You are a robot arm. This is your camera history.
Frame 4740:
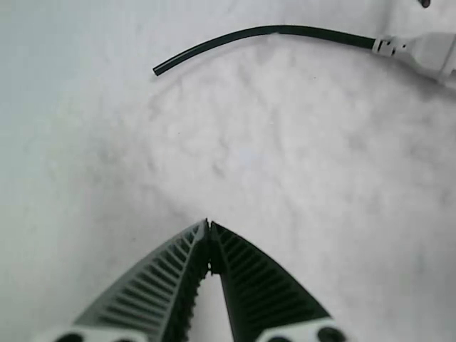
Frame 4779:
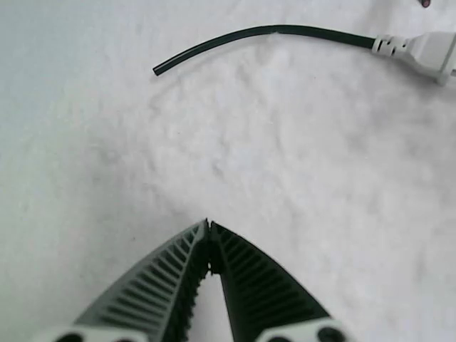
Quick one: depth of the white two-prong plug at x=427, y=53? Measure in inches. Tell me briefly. The depth is 5.4in.
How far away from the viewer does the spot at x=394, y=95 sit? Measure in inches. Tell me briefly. Roughly 5.5in from the viewpoint.
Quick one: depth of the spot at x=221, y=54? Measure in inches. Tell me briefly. Roughly 6.4in.
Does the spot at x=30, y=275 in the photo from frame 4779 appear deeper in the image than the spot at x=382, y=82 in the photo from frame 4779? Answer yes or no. Yes
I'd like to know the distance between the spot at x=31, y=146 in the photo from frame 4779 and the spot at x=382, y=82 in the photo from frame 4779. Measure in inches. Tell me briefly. About 7.2in, straight-line.
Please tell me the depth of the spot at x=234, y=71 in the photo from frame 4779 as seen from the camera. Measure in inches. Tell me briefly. That's 6.3in.
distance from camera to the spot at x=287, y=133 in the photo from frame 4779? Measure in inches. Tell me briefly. Roughly 5.9in.
